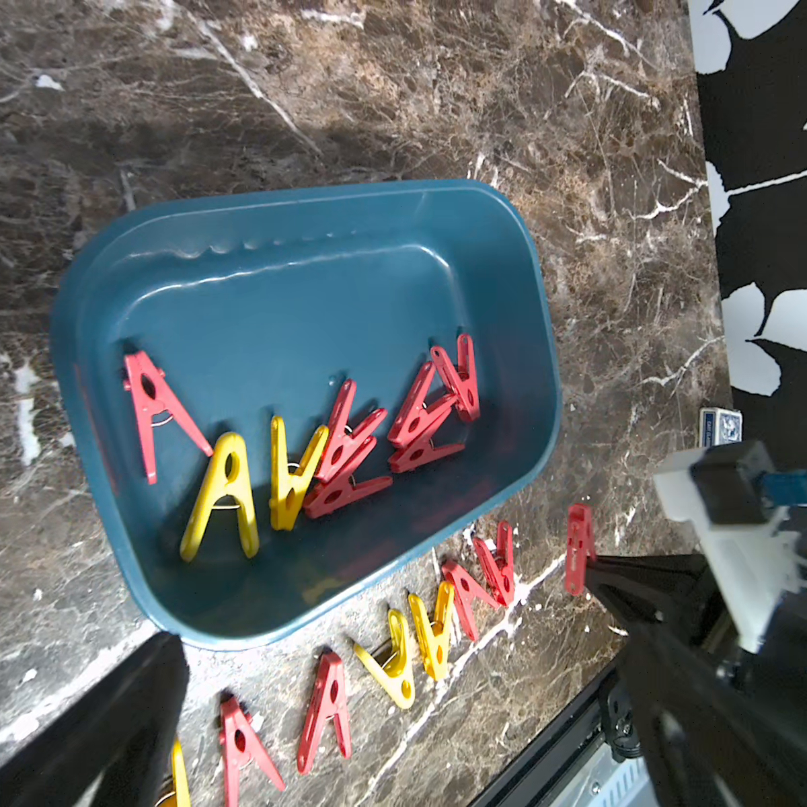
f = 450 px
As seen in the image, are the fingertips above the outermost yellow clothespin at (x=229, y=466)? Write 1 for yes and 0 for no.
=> 0
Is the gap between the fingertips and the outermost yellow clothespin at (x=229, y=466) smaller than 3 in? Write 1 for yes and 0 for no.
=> 0
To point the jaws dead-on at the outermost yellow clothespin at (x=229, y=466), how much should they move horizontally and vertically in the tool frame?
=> 3.4 in left, 1.9 in down
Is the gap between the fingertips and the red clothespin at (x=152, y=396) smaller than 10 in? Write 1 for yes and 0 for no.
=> 1
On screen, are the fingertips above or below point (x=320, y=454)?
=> below
